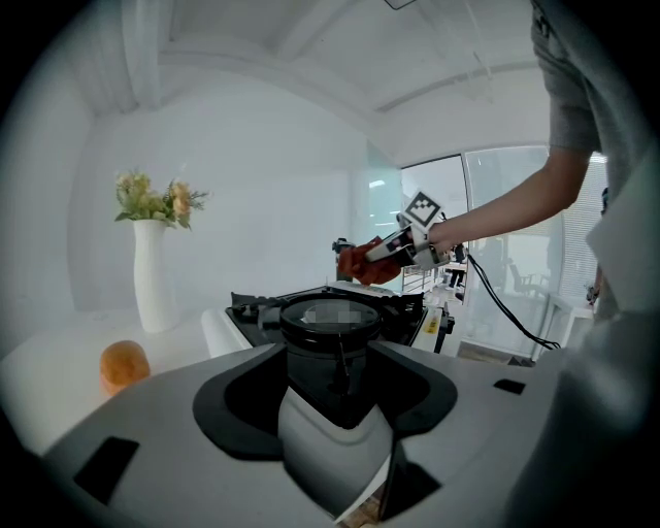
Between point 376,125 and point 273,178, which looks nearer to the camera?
point 273,178

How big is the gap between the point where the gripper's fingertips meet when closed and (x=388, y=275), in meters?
0.28

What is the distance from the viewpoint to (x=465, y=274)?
55.26 inches

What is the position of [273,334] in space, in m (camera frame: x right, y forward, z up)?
(-0.057, 0.150, -0.073)

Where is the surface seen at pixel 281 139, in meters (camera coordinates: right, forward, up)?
(-0.363, 0.970, 0.959)

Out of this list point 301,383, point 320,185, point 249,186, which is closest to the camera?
point 301,383

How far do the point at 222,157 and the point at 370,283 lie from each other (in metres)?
1.14

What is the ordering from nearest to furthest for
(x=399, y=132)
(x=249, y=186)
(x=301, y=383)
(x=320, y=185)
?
(x=301, y=383) → (x=249, y=186) → (x=320, y=185) → (x=399, y=132)

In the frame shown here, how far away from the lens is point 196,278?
74.5cm

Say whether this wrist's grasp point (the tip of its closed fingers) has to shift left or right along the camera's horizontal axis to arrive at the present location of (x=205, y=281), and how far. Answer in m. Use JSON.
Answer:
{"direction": "left", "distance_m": 0.734}

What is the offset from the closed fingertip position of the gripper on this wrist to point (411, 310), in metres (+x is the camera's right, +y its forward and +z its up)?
(0.113, 0.096, -0.013)

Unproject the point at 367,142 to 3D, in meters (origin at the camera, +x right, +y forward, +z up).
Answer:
(0.452, 1.512, 1.430)

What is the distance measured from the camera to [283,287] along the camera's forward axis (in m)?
1.09

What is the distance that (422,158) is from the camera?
5.308 ft

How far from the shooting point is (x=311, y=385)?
0.09 metres

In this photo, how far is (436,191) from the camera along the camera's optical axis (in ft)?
5.62

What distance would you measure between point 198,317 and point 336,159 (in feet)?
5.00

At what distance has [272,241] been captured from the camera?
1022 mm

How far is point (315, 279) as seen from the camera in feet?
4.10

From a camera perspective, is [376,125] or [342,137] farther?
[376,125]

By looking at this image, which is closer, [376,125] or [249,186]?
[249,186]

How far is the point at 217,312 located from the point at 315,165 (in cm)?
131.9

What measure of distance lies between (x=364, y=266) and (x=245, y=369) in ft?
1.05

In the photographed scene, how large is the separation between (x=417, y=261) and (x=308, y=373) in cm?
30.2

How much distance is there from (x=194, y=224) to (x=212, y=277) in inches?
13.17

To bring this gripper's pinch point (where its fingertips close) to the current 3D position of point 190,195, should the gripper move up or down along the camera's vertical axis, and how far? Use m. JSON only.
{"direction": "up", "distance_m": 0.210}

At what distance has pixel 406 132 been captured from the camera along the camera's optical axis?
1.63 meters
